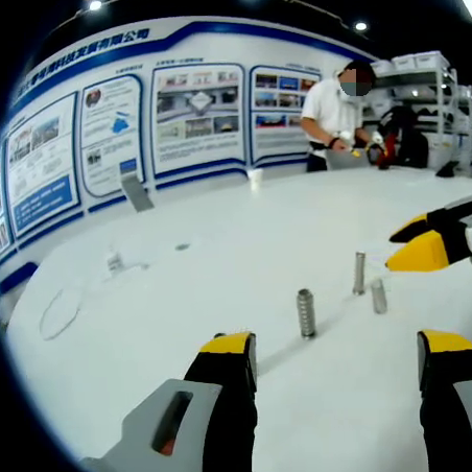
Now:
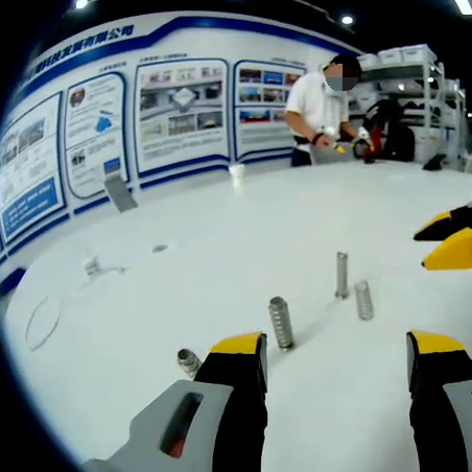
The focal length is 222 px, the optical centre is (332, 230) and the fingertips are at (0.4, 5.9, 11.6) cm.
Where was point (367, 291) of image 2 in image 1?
[381, 289]
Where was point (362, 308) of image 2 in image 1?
[378, 305]
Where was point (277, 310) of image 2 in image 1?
[304, 300]
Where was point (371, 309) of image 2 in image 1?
[385, 305]
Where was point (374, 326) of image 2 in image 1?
[388, 322]
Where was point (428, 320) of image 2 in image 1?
[440, 318]
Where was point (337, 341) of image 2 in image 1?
[354, 333]
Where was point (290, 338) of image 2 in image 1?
[313, 328]
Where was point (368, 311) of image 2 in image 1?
[382, 308]
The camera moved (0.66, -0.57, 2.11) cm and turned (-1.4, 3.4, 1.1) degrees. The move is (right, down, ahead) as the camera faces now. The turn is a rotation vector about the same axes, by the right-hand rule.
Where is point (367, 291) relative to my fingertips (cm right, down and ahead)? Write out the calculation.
In image 1: (381, 289)
Lens distortion: small
Without the rotation = (381, 289) rotated by (1.4, -3.4, -1.1) degrees = (368, 282)
Shift in y = 282 − 291 = -9 px, too small to triangulate
Estimated depth ≈ 24.7 cm
Right of the camera ≈ 4.0 cm
Down from the camera ≈ 7.1 cm
Offset = (right, down, depth) − fingertips = (4.0, 7.1, 24.7) − (0.4, 5.9, 11.6) = (3.6, 1.2, 13.1) cm
If I closed now, would that point be between the fingertips? no
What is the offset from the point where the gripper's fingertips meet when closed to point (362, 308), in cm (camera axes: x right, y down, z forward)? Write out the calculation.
In image 1: (378, 305)
Lens distortion: too large to triangulate
Estimated depth ≈ 22.4 cm
Right of the camera ≈ 3.2 cm
Down from the camera ≈ 8.3 cm
Offset = (right, down, depth) − fingertips = (3.2, 8.3, 22.4) − (0.4, 5.9, 11.6) = (2.8, 2.4, 10.8) cm
If I closed now, would that point be between the fingertips? no
